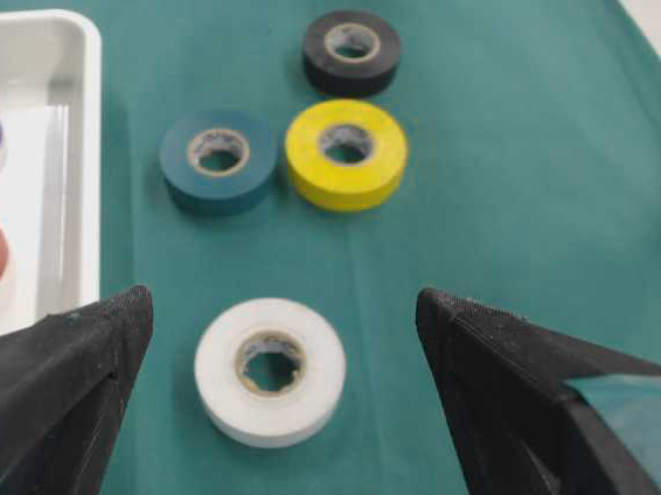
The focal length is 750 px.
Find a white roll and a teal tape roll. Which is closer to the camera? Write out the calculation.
White roll: at (259, 418), depth ≈ 37.1 cm
Teal tape roll: at (202, 188), depth ≈ 44.4 cm
Comparison: 37.1 < 44.4
Answer: white roll
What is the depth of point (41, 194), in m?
0.464
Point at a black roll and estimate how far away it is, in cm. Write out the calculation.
Position in the image: (350, 46)
Edges: (304, 54), (399, 54)
Apparent size = 399 − 304 = 95 px
True size ≈ 6.5 cm
Depth = focal length × true size / apparent size = 750 × 6.5 / 95 = 51.3 cm
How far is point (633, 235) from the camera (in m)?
0.456
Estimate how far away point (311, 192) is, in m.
0.455
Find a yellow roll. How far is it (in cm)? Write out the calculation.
Position in the image: (338, 186)
Edges: (286, 155), (406, 155)
Apparent size = 406 − 286 = 120 px
True size ≈ 7.4 cm
Depth = focal length × true size / apparent size = 750 × 7.4 / 120 = 46.2 cm
